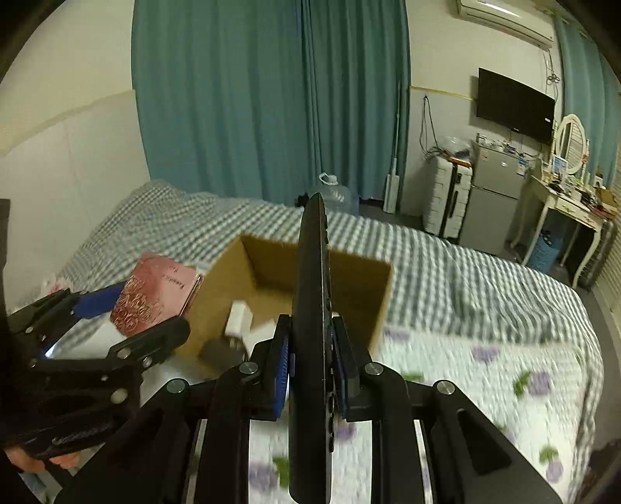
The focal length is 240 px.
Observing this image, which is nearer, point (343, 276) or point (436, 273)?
point (343, 276)

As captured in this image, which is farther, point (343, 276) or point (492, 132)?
point (492, 132)

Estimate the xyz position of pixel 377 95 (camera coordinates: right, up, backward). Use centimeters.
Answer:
(57.1, 139.7, -161.2)

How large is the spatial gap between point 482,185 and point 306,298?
5.723 feet

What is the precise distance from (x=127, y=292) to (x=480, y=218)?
74.36 inches

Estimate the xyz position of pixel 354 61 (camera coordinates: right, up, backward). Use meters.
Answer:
(0.376, 1.689, -1.481)

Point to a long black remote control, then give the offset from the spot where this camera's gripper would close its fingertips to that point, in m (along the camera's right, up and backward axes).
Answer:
[313, 310], offset (0.000, 0.013, 0.021)

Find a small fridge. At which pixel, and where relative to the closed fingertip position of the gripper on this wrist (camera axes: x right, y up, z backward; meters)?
(493, 202), offset (1.297, 0.449, -1.160)

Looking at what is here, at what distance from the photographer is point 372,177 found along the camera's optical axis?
2.074 metres

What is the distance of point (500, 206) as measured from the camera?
127.9 cm

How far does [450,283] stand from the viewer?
0.376 meters

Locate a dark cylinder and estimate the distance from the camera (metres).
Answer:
(221, 351), 0.291 metres

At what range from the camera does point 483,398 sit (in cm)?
21.8

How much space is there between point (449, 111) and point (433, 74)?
330 mm

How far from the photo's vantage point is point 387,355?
0.976ft

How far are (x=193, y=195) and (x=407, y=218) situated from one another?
1.834 metres

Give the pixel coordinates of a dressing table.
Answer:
(563, 206)

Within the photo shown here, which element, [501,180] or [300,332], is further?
[501,180]

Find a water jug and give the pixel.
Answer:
[334, 194]

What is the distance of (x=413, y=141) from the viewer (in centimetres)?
167.8

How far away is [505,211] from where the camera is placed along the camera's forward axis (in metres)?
1.275

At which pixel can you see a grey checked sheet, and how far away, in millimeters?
(446, 264), 402 millimeters

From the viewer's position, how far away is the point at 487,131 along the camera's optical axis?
1.283 metres
